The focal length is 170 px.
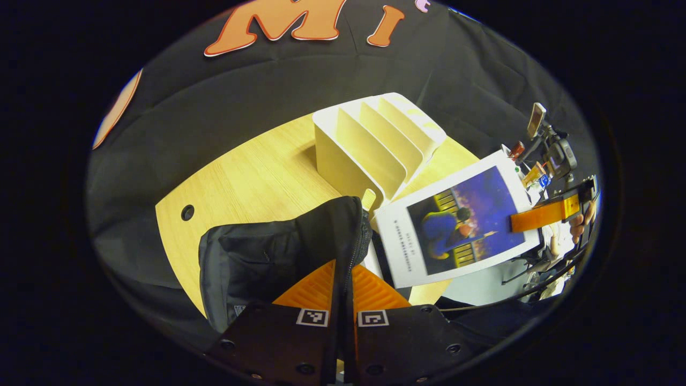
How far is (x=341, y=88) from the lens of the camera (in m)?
0.581

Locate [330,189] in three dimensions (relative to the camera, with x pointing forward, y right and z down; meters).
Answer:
(0.468, -0.033, -0.020)

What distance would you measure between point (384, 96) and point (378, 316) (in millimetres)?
600

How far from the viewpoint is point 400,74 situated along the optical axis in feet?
1.787

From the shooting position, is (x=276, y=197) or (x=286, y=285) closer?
(x=286, y=285)

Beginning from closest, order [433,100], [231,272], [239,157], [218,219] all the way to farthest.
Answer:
[231,272]
[218,219]
[239,157]
[433,100]

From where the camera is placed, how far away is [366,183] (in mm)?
330

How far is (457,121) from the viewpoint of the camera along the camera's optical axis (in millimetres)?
866

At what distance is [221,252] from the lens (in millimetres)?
278

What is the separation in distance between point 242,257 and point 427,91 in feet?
3.665

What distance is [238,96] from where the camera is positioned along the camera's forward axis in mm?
332

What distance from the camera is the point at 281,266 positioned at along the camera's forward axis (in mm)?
302

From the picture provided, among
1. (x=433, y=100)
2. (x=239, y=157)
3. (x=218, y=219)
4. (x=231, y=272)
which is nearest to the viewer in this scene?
(x=231, y=272)

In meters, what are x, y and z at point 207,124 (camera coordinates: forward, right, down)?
(0.330, -0.384, -0.229)

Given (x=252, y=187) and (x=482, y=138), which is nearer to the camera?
(x=252, y=187)

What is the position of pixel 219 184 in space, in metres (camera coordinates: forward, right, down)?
(0.435, -0.384, -0.040)

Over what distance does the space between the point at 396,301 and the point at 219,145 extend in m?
0.625

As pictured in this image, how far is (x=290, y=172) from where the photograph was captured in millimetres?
483

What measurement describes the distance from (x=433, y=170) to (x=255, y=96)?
2.155 feet

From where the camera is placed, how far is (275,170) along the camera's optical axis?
0.481 m

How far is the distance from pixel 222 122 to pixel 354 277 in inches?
21.48

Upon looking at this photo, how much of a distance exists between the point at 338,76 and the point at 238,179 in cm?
55.2

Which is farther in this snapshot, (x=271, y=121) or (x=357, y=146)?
(x=271, y=121)
